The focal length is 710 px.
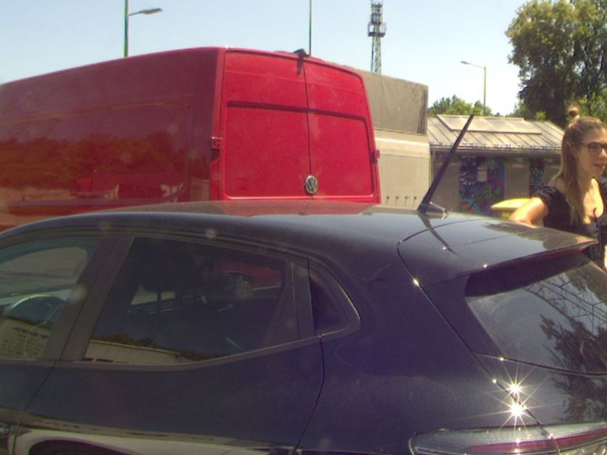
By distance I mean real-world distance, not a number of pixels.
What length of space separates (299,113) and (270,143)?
0.38m

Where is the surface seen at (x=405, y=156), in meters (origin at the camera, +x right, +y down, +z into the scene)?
(1.30, -0.86, 9.02)

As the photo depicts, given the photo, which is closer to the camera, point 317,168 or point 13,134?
point 317,168

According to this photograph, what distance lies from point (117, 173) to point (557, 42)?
59.4 m

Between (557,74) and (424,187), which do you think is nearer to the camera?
(424,187)

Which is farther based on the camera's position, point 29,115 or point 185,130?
point 29,115

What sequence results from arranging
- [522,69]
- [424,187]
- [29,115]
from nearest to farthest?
[29,115]
[424,187]
[522,69]

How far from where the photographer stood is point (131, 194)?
5649 millimetres

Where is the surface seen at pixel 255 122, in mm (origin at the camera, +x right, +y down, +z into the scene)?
(-331, -730, 5269)

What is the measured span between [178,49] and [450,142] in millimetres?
22464

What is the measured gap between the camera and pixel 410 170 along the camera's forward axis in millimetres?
9070

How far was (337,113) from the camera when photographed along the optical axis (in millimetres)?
5814

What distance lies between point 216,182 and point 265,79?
86cm

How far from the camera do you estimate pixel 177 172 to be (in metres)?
5.27

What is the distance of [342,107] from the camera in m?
5.88

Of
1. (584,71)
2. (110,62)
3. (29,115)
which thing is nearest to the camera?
(110,62)

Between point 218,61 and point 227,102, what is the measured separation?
0.93 ft

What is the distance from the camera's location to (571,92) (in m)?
60.1

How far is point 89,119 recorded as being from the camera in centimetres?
616

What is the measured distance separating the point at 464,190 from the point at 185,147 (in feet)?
80.7

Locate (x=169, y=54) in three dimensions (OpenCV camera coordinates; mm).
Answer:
(-979, -1240, 5502)

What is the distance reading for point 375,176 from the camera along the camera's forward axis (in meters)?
6.16

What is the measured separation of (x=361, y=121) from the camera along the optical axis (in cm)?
608
